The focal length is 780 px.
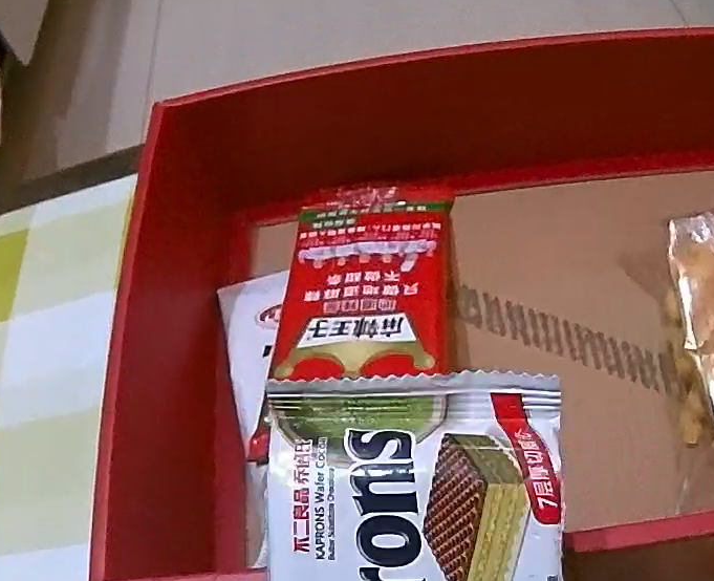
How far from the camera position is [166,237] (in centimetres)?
26.7

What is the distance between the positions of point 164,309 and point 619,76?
185 millimetres

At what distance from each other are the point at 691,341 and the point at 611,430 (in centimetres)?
4.1

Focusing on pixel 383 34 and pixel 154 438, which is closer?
pixel 154 438

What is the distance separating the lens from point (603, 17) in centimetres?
79.5

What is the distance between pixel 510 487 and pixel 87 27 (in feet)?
3.24

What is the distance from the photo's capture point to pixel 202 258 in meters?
0.30

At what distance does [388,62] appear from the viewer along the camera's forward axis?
0.28 metres

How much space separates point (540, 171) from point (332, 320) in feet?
0.38

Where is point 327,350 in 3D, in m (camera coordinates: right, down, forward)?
(-0.009, 0.019, 0.253)

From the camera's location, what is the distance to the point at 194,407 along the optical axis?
26.1cm

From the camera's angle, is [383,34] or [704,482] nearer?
[704,482]

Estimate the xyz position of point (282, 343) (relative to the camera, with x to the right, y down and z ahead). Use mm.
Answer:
(-25, 17, 261)

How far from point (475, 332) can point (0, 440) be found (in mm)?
197

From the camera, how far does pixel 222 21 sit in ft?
2.95

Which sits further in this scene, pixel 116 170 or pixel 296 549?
pixel 116 170

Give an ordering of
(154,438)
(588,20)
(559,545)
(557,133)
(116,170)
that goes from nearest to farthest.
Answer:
(559,545) → (154,438) → (557,133) → (116,170) → (588,20)

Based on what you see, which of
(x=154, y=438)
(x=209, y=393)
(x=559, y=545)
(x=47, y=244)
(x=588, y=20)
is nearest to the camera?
(x=559, y=545)

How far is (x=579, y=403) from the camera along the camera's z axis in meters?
0.26

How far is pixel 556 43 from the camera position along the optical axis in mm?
268

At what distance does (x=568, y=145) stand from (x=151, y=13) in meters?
0.79

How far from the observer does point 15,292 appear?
344mm

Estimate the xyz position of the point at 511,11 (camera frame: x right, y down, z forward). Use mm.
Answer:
(162, -315, 823)
